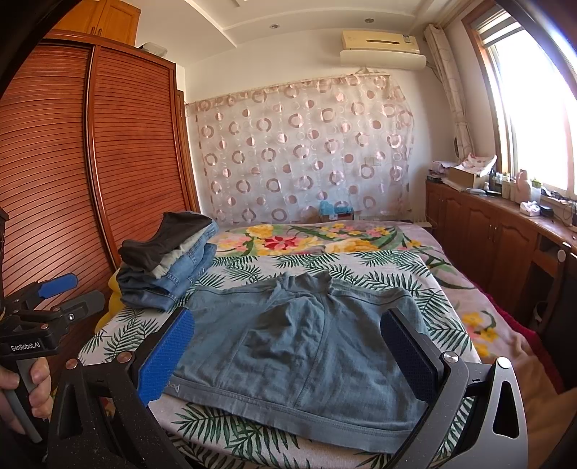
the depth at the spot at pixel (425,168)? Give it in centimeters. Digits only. 169.1
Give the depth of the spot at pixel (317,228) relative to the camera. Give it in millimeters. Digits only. 1258
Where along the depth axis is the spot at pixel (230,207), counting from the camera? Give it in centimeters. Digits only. 220.8
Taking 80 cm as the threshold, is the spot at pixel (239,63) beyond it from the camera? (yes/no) Yes.
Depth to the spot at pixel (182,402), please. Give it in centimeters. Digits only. 17.5
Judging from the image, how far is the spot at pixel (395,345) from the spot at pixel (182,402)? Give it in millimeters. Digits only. 205
